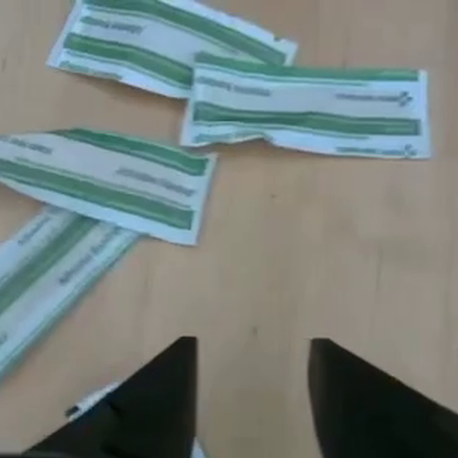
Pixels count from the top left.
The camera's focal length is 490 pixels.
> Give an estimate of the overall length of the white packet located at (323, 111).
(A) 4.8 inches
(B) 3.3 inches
(B) 3.3 inches
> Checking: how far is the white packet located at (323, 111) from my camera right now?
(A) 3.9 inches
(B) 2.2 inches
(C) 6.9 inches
(C) 6.9 inches
